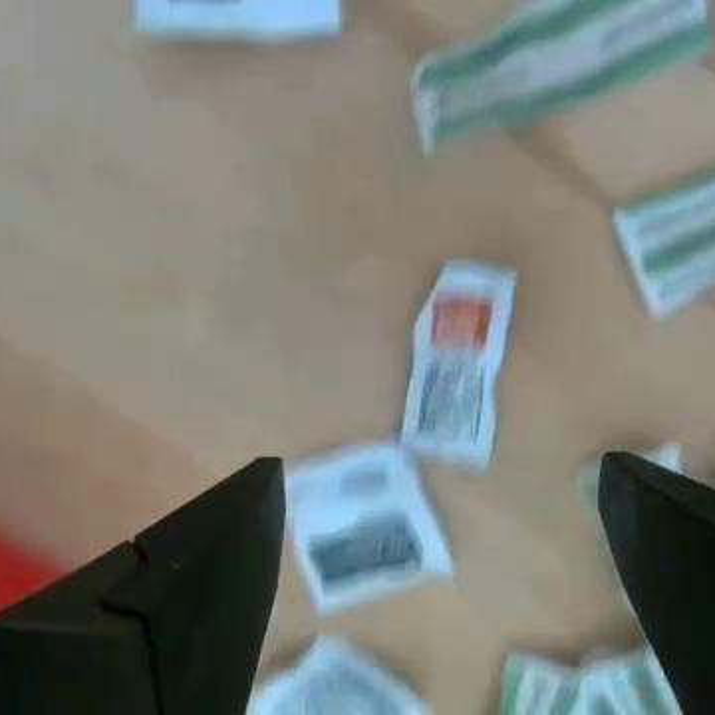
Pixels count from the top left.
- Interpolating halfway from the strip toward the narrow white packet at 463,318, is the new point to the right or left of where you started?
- Left
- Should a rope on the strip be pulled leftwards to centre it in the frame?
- Yes
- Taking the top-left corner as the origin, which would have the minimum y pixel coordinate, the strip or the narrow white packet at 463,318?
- The strip
